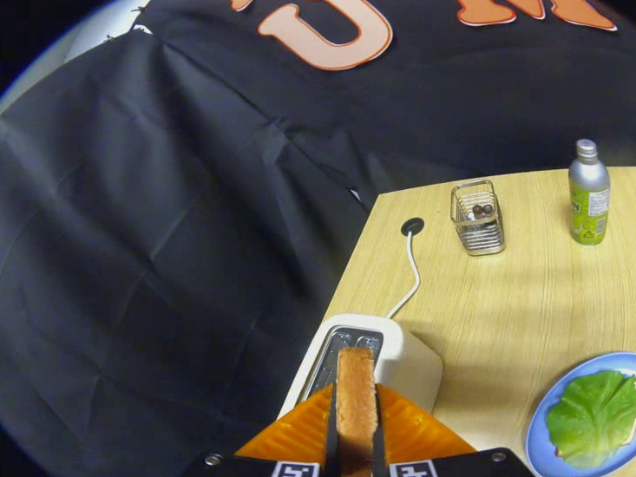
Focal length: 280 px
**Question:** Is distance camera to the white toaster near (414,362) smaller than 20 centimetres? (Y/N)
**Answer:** N

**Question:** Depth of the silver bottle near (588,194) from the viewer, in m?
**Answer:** roughly 0.239 metres

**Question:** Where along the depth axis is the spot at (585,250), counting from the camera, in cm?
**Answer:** roughly 30.2 centimetres

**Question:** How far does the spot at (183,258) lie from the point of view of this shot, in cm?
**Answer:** roughly 80.9 centimetres

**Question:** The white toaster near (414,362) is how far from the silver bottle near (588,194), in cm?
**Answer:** roughly 33.4 centimetres

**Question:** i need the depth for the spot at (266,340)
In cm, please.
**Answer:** roughly 88.1 centimetres

